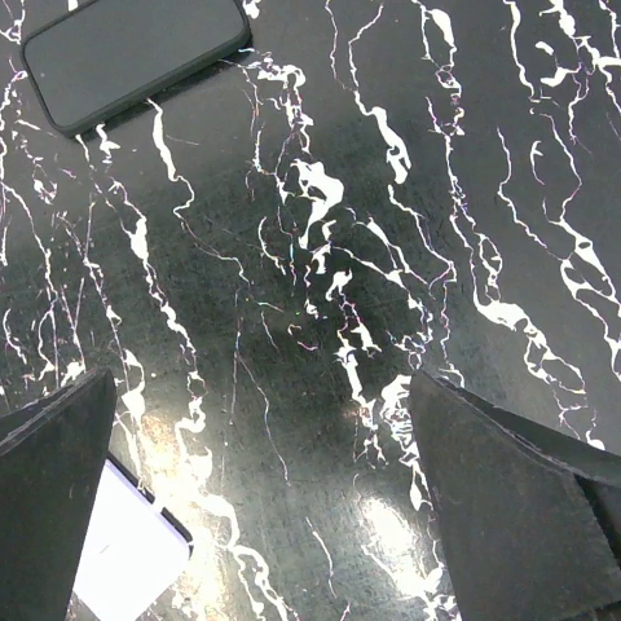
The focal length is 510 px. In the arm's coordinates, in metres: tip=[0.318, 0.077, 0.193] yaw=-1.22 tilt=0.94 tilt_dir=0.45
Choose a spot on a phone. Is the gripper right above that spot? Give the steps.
Phone: at (113, 52)
Spot straight below the gripper: (304, 363)
Gap right in the picture ≈ -0.123 m
Gap up in the picture ≈ 0.210 m
Picture right, in the arm's axes = (cos(yaw), sin(yaw)) = (cos(-1.22), sin(-1.22)) = (0.344, -0.939)
Picture up, in the arm's axes = (-sin(yaw), cos(yaw)) = (0.939, 0.344)
Move = gap right * picture right + gap up * picture up = -0.123 * (0.344, -0.939) + 0.210 * (0.939, 0.344) = (0.155, 0.188) m
Goal = tip + move = (0.318, 0.077) + (0.155, 0.188) = (0.473, 0.265) m
Distance to move = sqrt(0.155^2 + 0.188^2) = 0.244 m
Lined up (within 0.02 m)? 0.244 >= 0.02, so no
